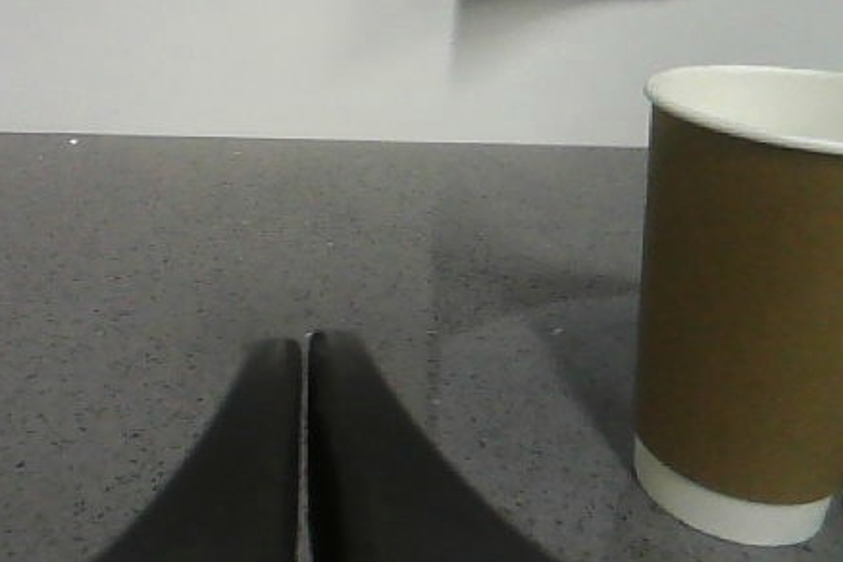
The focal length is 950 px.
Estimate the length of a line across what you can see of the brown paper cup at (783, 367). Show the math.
True span ≈ 14.7 cm
Edges: (777, 544), (794, 69)
Apparent span = sqrt((794 - 777)^2 + (544 - 69)^2) = 475 px
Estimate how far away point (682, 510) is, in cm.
29.8
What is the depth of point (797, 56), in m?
0.66
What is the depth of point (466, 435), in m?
0.34
